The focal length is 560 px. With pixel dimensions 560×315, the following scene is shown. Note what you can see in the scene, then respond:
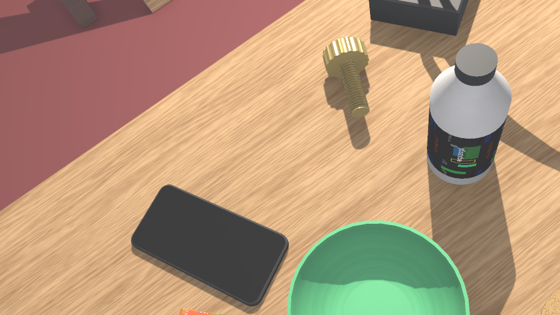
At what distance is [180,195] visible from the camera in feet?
1.965

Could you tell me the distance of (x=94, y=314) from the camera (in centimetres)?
56.9

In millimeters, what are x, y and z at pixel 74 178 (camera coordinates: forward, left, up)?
(647, 238, -24)

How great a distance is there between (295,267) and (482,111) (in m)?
0.230

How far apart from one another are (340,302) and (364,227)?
0.074 meters

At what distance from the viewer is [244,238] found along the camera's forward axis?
1.846ft

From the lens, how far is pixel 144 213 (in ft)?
1.995

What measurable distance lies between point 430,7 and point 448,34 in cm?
4.3

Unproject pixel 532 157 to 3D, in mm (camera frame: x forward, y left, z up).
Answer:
(546, -246, 0)

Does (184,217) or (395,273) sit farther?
(184,217)

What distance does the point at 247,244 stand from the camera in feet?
1.836

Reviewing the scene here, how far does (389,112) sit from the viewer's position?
1.968 ft

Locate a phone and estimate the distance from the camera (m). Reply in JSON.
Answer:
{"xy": [211, 244], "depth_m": 0.567}

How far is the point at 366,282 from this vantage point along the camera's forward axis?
0.523m

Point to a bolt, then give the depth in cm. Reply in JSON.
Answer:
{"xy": [348, 67], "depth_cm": 59.5}

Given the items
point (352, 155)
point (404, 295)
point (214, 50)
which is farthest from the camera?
point (214, 50)

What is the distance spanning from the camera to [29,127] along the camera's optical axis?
1.821 m

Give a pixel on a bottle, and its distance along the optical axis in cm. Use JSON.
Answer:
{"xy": [467, 115], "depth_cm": 44.3}

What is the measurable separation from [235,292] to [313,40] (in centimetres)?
30.5
